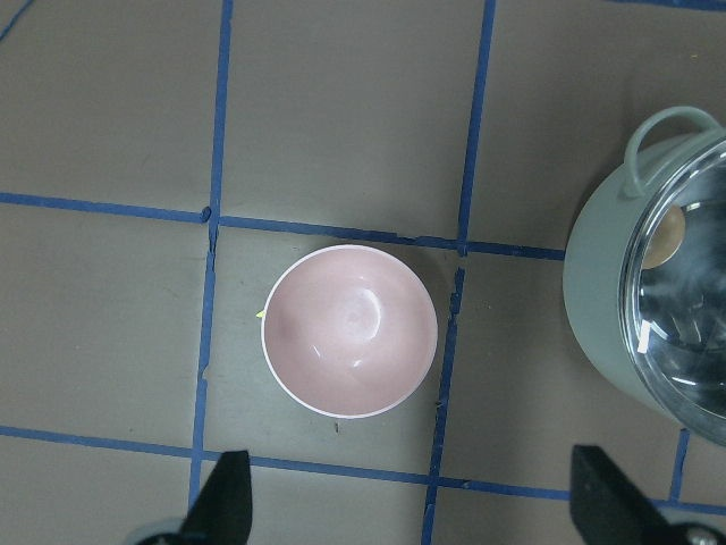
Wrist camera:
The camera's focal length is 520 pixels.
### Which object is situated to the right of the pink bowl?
A pale green pot

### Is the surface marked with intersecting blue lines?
Yes, it is.

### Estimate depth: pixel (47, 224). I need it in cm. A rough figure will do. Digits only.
51

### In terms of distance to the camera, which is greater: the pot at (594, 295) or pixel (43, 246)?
pixel (43, 246)

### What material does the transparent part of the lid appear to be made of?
Glass

